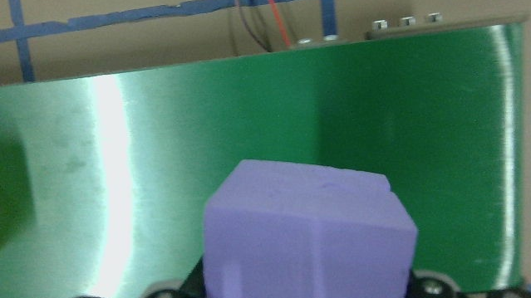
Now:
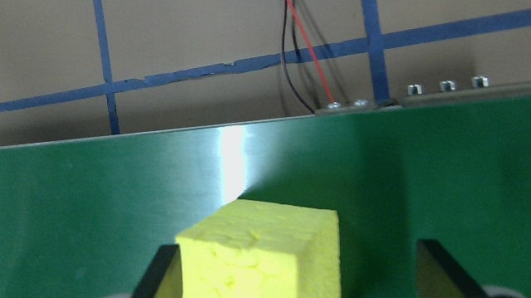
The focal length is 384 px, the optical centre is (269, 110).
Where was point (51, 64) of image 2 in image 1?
out of view
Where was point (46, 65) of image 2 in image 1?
out of view
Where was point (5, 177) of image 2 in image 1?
out of view
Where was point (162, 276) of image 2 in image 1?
on the gripper
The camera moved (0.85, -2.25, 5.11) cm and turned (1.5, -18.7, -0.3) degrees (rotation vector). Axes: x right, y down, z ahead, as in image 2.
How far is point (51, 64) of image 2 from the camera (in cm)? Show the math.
In image 1: out of view, so can't triangulate
Estimated depth ~ 34.5 cm
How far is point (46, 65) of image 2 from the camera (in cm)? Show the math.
In image 1: out of view, so can't triangulate
Estimated depth ~ 34.7 cm
